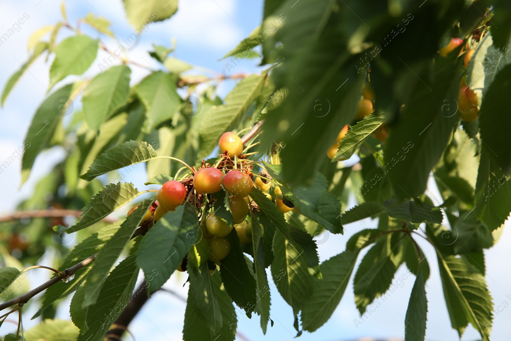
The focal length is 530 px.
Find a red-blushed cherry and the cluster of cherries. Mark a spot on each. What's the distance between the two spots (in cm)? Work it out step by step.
Red-blushed cherry: pixel (171, 195), depth ≈ 34.2 cm
Cluster of cherries: pixel (215, 185), depth ≈ 34.6 cm
Gap in the image plane ≈ 2.8 cm
Depth gap = 34.6 − 34.2 = 0.4 cm
Total distance = √(gap in the image plane² + depth gap²) = √(2.8² + 0.4²) = 2.8 cm
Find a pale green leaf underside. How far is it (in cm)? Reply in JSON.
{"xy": [119, 158], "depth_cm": 36.5}
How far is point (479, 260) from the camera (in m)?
0.512
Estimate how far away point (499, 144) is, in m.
0.247
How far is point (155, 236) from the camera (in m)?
0.310
